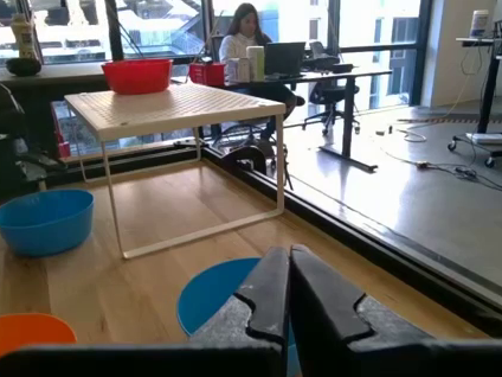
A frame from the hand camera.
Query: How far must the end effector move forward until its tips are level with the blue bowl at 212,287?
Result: The blue bowl at 212,287 is 0.189 meters ahead.
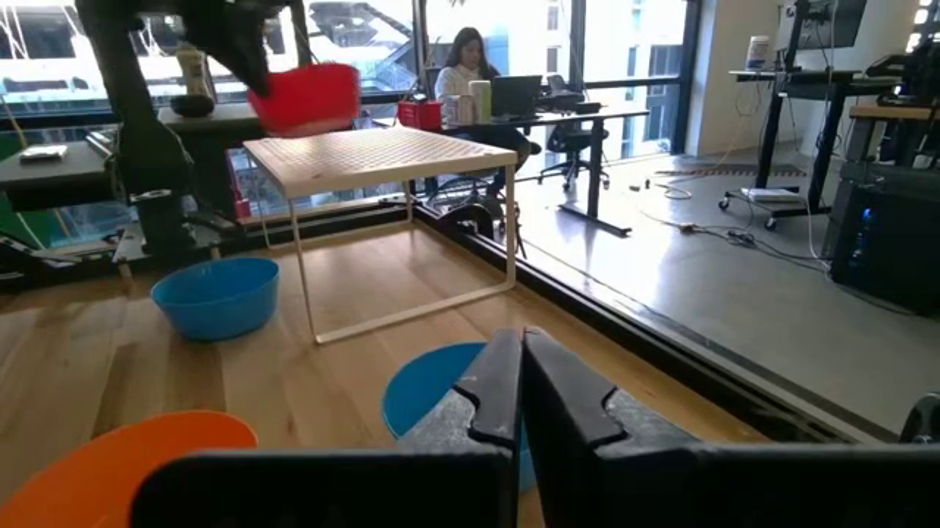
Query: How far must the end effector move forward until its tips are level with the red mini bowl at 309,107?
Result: The red mini bowl at 309,107 is 0.390 meters ahead.
